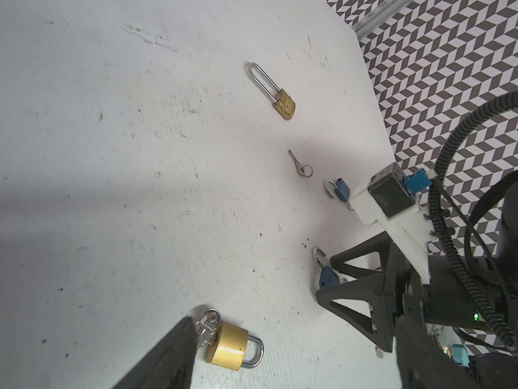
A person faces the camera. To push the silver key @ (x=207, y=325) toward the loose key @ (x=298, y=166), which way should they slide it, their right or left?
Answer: Left
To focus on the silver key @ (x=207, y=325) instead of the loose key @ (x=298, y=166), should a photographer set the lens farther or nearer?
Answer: Nearer
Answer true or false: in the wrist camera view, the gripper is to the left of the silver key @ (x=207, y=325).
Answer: False
